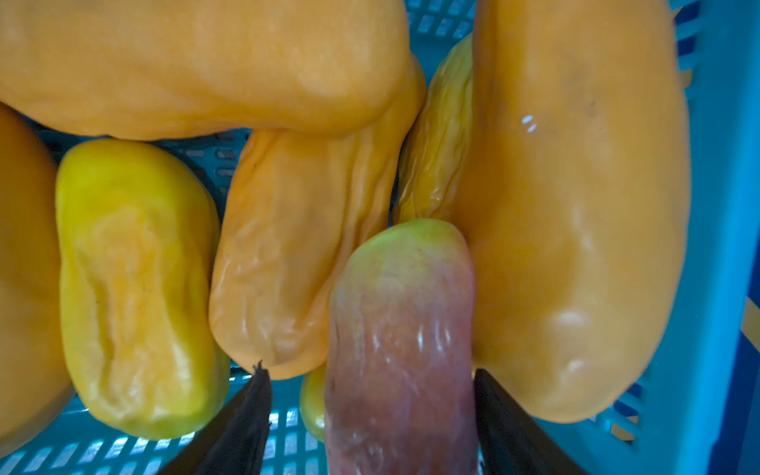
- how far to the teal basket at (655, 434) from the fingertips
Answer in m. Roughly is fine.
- roughly 0.12m
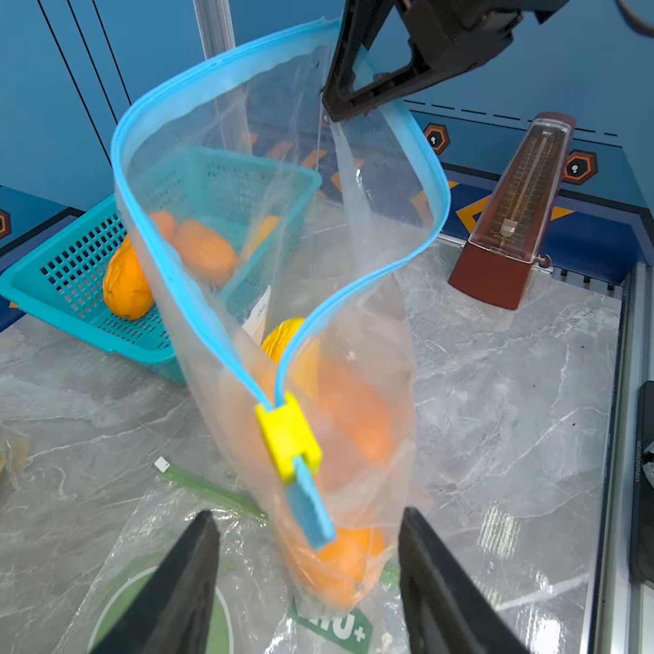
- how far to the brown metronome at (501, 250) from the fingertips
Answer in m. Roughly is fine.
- roughly 0.45m
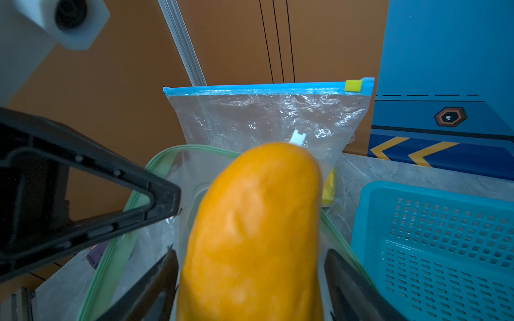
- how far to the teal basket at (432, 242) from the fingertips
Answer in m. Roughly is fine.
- roughly 0.36m
